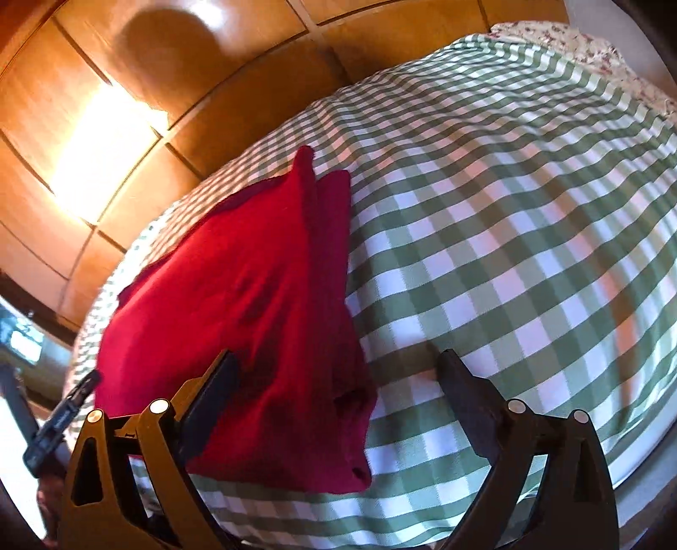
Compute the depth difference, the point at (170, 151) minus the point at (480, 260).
It's 0.319 m deeper.
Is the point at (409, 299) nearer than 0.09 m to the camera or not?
no
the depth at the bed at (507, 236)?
I'd estimate 0.122 m.
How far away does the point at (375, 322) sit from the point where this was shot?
The camera is 0.135 m from the point at (375, 322).
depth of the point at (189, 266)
The point at (189, 266) sits about 0.199 m away.
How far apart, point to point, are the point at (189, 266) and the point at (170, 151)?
Just about 0.451 m.
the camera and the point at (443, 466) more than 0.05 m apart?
yes
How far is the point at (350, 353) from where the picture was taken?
It's about 0.122 m away.
